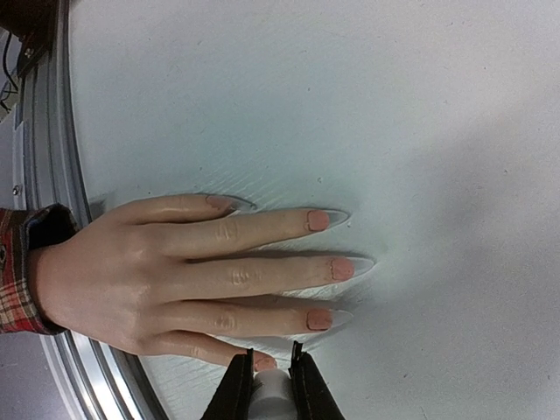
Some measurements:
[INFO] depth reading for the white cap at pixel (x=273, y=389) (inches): 3
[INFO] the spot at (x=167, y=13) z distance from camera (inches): 9
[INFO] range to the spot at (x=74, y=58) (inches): 10
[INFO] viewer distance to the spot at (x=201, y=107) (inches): 7
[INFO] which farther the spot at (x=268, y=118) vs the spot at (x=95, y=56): spot at (x=95, y=56)
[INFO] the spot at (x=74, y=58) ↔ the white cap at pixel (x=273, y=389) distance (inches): 14
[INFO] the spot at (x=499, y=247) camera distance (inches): 5
